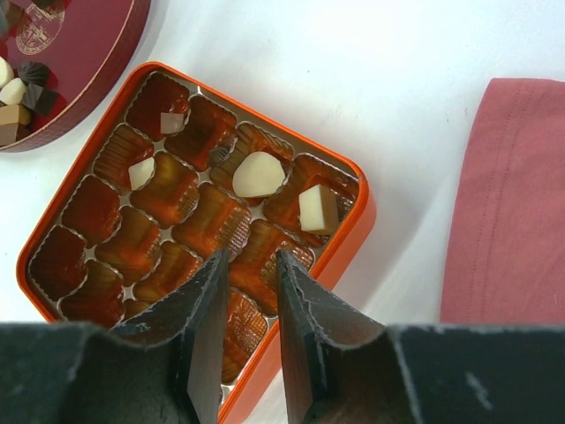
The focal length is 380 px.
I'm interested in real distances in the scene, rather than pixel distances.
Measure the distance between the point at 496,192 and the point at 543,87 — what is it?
2.49 inches

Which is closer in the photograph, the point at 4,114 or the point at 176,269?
the point at 176,269

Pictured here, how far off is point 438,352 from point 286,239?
0.214 metres

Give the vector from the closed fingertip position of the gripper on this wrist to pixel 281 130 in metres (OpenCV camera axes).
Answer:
(0.011, -0.061, 0.057)

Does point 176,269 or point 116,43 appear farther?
point 116,43

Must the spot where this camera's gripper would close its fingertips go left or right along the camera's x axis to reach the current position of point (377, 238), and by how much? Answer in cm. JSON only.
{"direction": "right", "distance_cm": 7.1}

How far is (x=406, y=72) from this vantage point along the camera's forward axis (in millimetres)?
257

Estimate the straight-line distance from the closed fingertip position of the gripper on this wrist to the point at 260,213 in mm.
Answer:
99

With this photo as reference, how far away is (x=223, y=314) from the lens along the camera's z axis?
0.375ft

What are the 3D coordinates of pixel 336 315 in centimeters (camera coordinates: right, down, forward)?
(1.2, 2.2, 8.4)

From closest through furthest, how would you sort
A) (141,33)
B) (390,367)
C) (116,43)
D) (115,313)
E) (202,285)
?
1. (390,367)
2. (202,285)
3. (115,313)
4. (116,43)
5. (141,33)

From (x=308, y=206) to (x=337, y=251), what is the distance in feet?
0.121

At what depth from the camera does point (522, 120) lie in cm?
22.5

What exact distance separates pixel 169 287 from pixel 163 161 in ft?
0.290

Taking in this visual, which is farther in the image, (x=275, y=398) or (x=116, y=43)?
(x=116, y=43)

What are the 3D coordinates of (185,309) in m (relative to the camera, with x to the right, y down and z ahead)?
(-0.022, 0.022, 0.085)

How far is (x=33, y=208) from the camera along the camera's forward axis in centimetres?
33.8

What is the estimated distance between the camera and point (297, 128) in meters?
0.273

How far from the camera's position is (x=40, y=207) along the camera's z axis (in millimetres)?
335

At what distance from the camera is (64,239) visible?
259 mm

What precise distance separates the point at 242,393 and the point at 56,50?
37.1 cm

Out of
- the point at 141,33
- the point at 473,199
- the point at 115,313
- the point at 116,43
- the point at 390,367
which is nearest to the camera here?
the point at 390,367

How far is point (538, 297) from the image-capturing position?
0.683 feet

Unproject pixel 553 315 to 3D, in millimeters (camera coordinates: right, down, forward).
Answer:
(138, 53, 205)

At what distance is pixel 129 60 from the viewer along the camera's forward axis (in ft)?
1.094

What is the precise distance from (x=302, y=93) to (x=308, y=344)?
9.41 inches

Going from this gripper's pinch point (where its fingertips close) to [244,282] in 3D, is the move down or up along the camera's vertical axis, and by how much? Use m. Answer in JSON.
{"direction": "down", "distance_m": 0.028}
